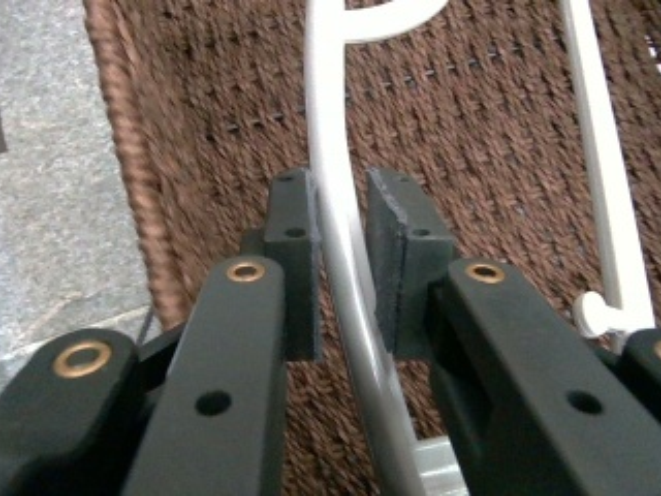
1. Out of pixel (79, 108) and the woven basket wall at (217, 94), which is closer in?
woven basket wall at (217, 94)
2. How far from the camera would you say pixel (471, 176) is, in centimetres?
22.4
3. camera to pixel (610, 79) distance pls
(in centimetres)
23.8
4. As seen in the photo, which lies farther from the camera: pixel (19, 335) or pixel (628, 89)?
pixel (19, 335)
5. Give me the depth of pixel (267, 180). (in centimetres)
21.7
